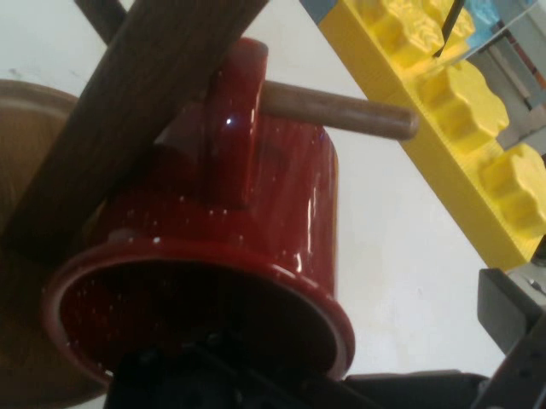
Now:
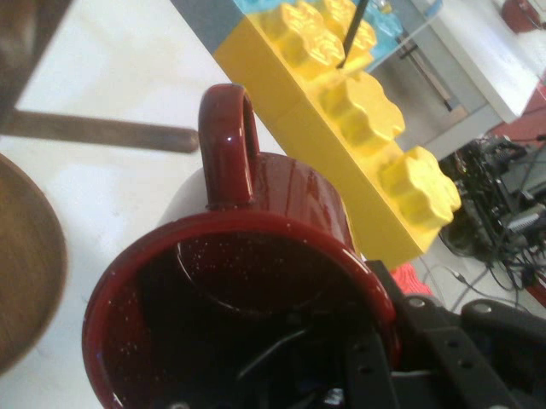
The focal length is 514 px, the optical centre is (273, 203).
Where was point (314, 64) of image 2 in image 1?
[412, 50]
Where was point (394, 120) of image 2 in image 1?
[498, 114]
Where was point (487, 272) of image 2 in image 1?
out of view
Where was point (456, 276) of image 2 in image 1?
[531, 284]
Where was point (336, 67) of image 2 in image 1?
[433, 56]
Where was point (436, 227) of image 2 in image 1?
[540, 234]
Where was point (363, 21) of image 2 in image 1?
[463, 7]
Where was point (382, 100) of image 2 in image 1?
[485, 92]
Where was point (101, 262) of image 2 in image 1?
hidden
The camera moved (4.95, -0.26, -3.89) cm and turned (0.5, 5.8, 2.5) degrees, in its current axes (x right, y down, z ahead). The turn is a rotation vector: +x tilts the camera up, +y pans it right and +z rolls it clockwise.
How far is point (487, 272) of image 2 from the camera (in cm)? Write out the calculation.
In image 1: out of view, so can't triangulate
Estimated depth ≈ 208.8 cm
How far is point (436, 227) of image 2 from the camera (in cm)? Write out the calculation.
In image 1: (540, 234)
Lens distortion: small
With the camera's turn undone = (540, 234) rotated by (-0.5, -5.8, -2.5) degrees = (478, 227)
Parallax in x = 478 − 436 = 42 px
Pixels from centre = 478 − 273 = 205 px
Depth = (focal length × move right − pixels from centre × move ahead) ÷ parallax = (514 × 4.95 − 205 × (-3.89)) ÷ 42 = (2544.3 − (-797.45)) ÷ 42 = 3341.75 ÷ 42 = 79.6 cm
